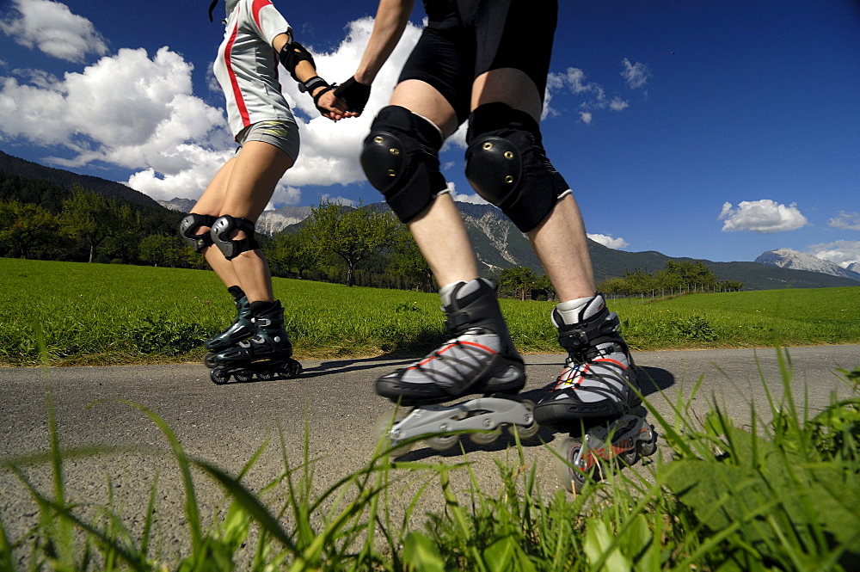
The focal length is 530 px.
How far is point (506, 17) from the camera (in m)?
1.142
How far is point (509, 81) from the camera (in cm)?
114.1
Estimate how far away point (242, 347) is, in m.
1.506
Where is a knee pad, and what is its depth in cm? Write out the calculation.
Location: (511, 164)
Endpoints: (480, 106), (542, 221)
Size in the image = sqrt((542 - 480)^2 + (221 - 106)^2) = 131 px
Real size: about 27.0 cm
Distance from the camera = focal length * real size / size in the image = 530 * 27.0 / 131 = 109.2 cm
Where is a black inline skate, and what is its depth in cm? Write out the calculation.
Location: (594, 397)
Endpoints: (589, 301), (599, 475)
Size in the image = sqrt((599 - 589)^2 + (475 - 301)^2) = 174 px
Real size: about 30.3 cm
Distance from the camera = focal length * real size / size in the image = 530 * 30.3 / 174 = 92.3 cm
